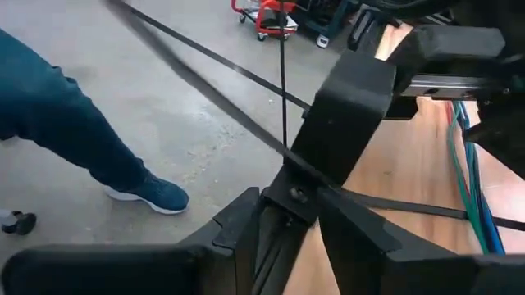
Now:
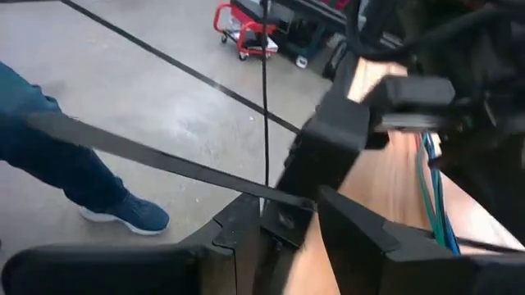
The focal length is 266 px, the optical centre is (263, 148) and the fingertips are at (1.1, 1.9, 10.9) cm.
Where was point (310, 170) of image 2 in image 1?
[324, 135]
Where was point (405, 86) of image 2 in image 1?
[441, 36]
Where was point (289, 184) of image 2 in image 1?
[303, 149]
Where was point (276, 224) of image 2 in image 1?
[286, 198]
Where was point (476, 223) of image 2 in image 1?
[519, 202]
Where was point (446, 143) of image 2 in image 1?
[487, 109]
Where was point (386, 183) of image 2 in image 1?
[413, 160]
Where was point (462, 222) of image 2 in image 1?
[503, 200]
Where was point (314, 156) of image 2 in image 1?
[328, 118]
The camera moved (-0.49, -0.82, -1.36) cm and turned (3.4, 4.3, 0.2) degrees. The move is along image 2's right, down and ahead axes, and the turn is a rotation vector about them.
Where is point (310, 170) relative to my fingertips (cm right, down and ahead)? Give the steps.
In image 1: (324, 135)
Lens distortion: small
Corrected for the turn = (324, 135) rotated by (-3.4, -4.3, -0.2) degrees = (303, 151)
Shift in y = 151 - 170 = -19 px
Pixels from centre = 151 - 148 = 3 px
Depth = (focal length * move down - pixels from centre * move ahead) / shift = (266 * (-0.82) - 3 * (-1.36)) / (-19) = (-218.12 - (-4.08)) / (-19) = -214.04 / (-19) = 11.3 cm
Right of the camera = (x - centre x) * depth / focal length = (310 - 263) * 11.3 / 266 = 2.0 cm
Down from the camera = (y - centre y) * depth / focal length = (170 - 148) * 11.3 / 266 = 0.9 cm
From the fingertips = (right, down, depth) - fingertips = (2.0, 0.9, 11.3) - (1.1, 1.9, 10.9) = (0.9, -1.0, 0.4) cm
Is that point where the fingertips would close? maybe
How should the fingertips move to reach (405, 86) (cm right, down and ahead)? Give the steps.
In image 1: (441, 36)
Lens distortion: small
Corrected for the turn = (441, 36) rotated by (-3.4, -4.3, -0.2) degrees = (410, 58)
Shift in y = 58 - 86 = -28 px
Pixels from centre = 58 - 148 = -90 px
Depth = (focal length * move down - pixels from centre * move ahead) / shift = (266 * (-0.82) - (-90) * (-1.36)) / (-28) = (-218.12 - 122.4) / (-28) = -340.52 / (-28) = 12.2 cm
Right of the camera = (x - centre x) * depth / focal length = (405 - 263) * 12.2 / 266 = 6.5 cm
Down from the camera = (y - centre y) * depth / focal length = (86 - 148) * 12.2 / 266 = -2.8 cm
From the fingertips = (right, down, depth) - fingertips = (6.5, -2.8, 12.2) - (1.1, 1.9, 10.9) = (5.4, -4.7, 1.3) cm
Is that point where the fingertips would close? no
